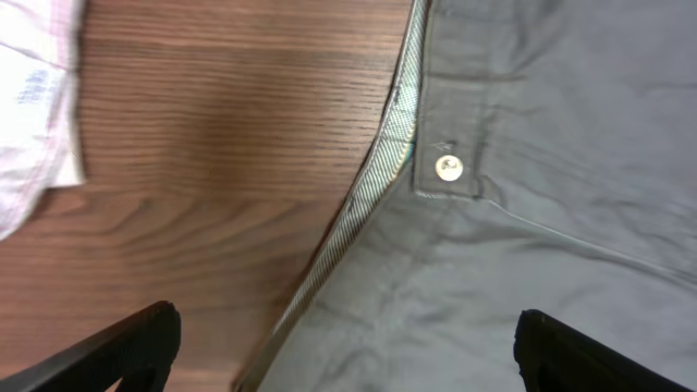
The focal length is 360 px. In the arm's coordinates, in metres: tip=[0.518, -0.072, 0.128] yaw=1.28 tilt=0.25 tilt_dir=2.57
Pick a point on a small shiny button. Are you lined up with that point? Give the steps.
Small shiny button: at (449, 163)
Spot straight below the gripper: (333, 204)
Gap right in the image ≈ 0.074 m
Gap up in the image ≈ 0.026 m
Image right, in the arm's axes = (cos(yaw), sin(yaw)) = (cos(1.28), sin(1.28)) = (0.287, 0.958)
Image up, in the arm's axes = (-sin(yaw), cos(yaw)) = (-0.958, 0.287)
Move = gap right × image right + gap up × image up = 0.074 × (0.287, 0.958) + 0.026 × (-0.958, 0.287) = (-0.004, 0.078) m
Goal = tip + move = (0.518, -0.072) + (-0.004, 0.078) = (0.514, 0.006) m
Distance to move = √((-0.004)² + 0.078²) = 0.078 m
Lined up (within 0.02 m)? 0.078 ≥ 0.02, so no
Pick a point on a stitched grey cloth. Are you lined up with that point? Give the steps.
Stitched grey cloth: at (555, 233)
Spot straight below the gripper: (333, 204)
Gap right in the image ≈ 0.151 m
Gap up in the image ≈ -0.021 m
Image right, in the arm's axes = (cos(yaw), sin(yaw)) = (cos(1.28), sin(1.28)) = (0.287, 0.958)
Image up, in the arm's axes = (-sin(yaw), cos(yaw)) = (-0.958, 0.287)
Move = gap right × image right + gap up × image up = 0.151 × (0.287, 0.958) + (-0.021) × (-0.958, 0.287) = (0.063, 0.139) m
Goal = tip + move = (0.518, -0.072) + (0.063, 0.139) = (0.581, 0.067) m
Distance to move = √(0.063² + 0.139²) = 0.153 m
Lined up (within 0.02 m)? 0.153 ≥ 0.02, so no
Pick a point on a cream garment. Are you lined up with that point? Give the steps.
Cream garment: at (39, 22)
Spot straight below the gripper: (333, 204)
Gap right in the image ≈ -0.150 m
Gap up in the image ≈ 0.101 m
Image right, in the arm's axes = (cos(yaw), sin(yaw)) = (cos(1.28), sin(1.28)) = (0.287, 0.958)
Image up, in the arm's axes = (-sin(yaw), cos(yaw)) = (-0.958, 0.287)
Move = gap right × image right + gap up × image up = -0.150 × (0.287, 0.958) + 0.101 × (-0.958, 0.287) = (-0.140, -0.115) m
Goal = tip + move = (0.518, -0.072) + (-0.140, -0.115) = (0.378, -0.187) m
Distance to move = √((-0.140)² + (-0.115)²) = 0.181 m
Lined up (within 0.02 m)? 0.181 ≥ 0.02, so no
